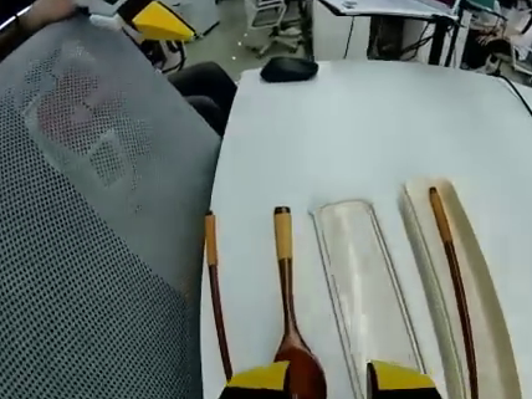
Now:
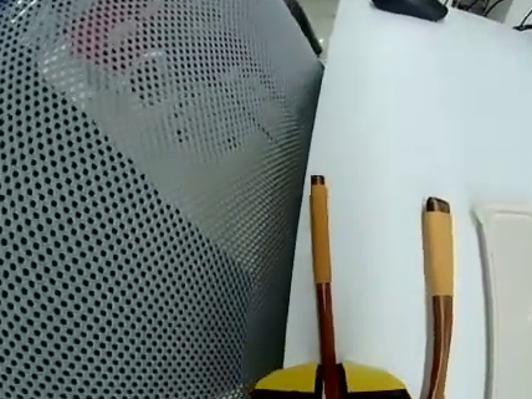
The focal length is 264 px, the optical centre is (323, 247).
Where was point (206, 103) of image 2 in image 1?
[147, 177]
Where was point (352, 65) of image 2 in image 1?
[239, 134]
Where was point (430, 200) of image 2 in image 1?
[277, 208]
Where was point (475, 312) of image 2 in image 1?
[314, 269]
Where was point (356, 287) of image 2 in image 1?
[235, 266]
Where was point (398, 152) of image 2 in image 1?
[261, 186]
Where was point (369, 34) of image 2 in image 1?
[256, 105]
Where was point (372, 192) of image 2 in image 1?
[244, 213]
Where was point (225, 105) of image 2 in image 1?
[157, 176]
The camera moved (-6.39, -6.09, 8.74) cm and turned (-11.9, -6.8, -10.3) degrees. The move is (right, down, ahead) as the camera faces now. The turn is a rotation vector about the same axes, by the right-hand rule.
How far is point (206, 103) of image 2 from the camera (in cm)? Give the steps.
Match in image 1: (147, 177)
Lens distortion: too large to triangulate
Depth: about 10.1 cm
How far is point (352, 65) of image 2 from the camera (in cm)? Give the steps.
Match in image 1: (239, 134)
Lens distortion: too large to triangulate
Depth: about 18.5 cm
